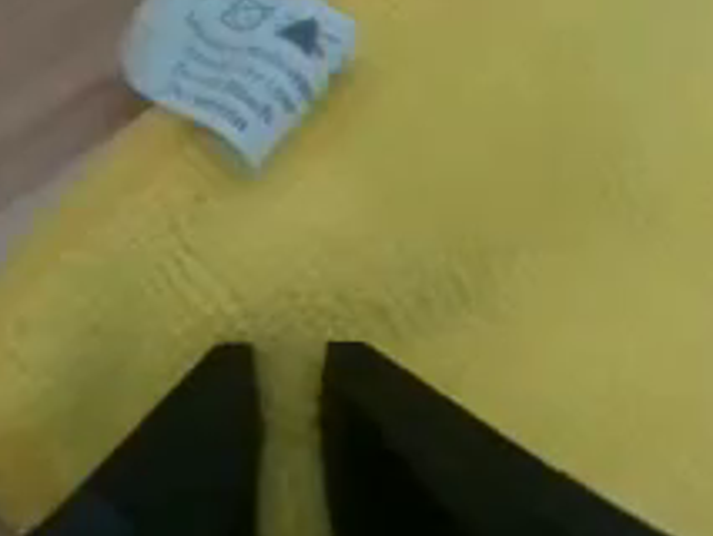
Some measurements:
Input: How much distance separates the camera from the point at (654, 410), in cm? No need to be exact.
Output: I'd say 13 cm.
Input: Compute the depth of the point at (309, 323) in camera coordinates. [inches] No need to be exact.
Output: Somewhere near 4 in.
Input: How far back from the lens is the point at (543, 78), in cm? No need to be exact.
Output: The depth is 13 cm.
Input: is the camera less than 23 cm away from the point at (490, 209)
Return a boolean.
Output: True
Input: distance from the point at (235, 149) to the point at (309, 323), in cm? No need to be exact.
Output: Somewhere around 2 cm.
